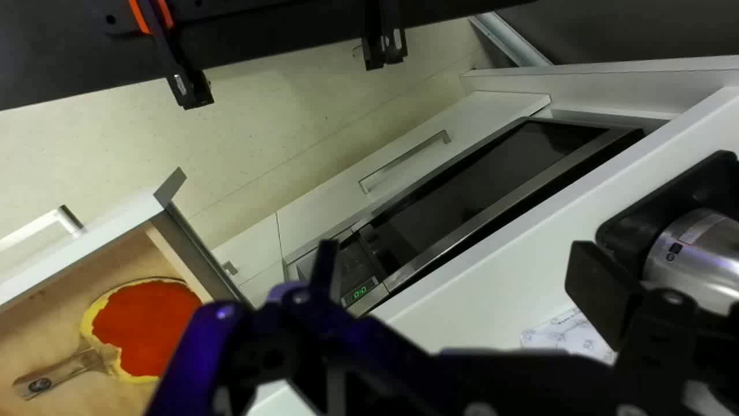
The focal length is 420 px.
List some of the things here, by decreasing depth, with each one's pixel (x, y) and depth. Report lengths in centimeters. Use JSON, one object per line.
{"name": "white cabinet", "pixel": [351, 196], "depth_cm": 102.2}
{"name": "white cabinet", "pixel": [252, 259], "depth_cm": 99.8}
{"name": "black microwave oven", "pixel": [486, 186], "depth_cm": 73.8}
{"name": "white drawer", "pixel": [44, 300], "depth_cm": 57.0}
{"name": "white cabinet", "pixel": [511, 282], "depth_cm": 52.8}
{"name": "white printed paper", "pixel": [570, 331], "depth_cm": 52.7}
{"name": "silver metal pot", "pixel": [697, 255], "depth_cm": 49.8}

